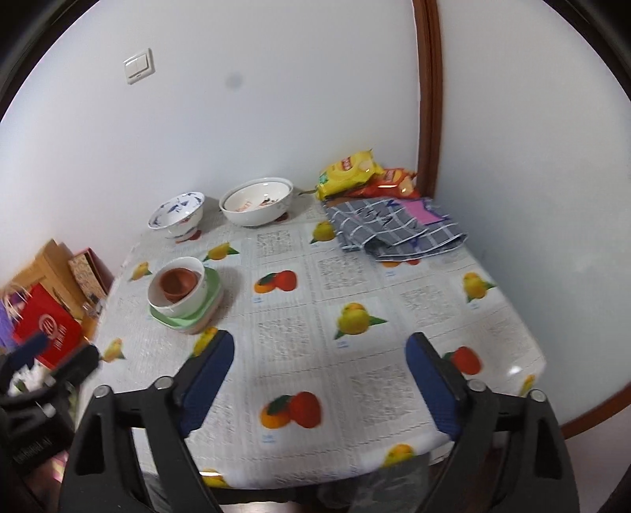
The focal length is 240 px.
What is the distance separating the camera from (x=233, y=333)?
0.376 metres

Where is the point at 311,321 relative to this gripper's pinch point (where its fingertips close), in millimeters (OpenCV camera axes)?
(-16, 47, 256)

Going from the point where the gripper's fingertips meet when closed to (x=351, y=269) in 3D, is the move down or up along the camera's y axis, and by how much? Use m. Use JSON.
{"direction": "up", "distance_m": 0.035}

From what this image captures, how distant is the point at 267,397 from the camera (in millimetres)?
296

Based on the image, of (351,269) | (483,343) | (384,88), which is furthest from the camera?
(384,88)

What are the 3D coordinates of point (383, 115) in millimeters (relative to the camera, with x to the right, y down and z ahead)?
(187, -456, 602)

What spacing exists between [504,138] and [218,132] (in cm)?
72.3

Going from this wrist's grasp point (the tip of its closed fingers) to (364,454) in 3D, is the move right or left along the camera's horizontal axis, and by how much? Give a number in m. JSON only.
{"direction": "right", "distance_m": 0.052}

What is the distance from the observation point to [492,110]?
0.369 metres

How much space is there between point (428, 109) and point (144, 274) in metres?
0.921

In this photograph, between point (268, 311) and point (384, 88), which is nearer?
point (268, 311)

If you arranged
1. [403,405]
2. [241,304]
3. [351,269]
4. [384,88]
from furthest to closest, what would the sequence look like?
[384,88] → [351,269] → [241,304] → [403,405]

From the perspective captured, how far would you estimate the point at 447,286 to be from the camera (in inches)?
16.01

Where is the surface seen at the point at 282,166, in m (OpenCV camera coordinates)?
(-0.112, -0.299, 0.660)

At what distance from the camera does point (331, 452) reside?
0.779 ft

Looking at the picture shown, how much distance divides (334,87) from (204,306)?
62.3 cm

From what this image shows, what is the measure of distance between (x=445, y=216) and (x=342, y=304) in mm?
323

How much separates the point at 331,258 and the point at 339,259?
0.056 feet

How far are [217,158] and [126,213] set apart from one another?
38.2 centimetres

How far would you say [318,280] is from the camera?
448 millimetres

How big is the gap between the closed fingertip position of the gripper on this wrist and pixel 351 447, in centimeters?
21.7

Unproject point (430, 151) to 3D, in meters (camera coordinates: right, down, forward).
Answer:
(0.349, -0.375, 0.655)

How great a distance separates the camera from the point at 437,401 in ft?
0.251

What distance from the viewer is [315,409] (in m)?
0.282

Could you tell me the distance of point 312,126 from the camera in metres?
0.598

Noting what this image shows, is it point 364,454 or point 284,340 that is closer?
point 364,454

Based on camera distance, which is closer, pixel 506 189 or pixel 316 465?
pixel 316 465
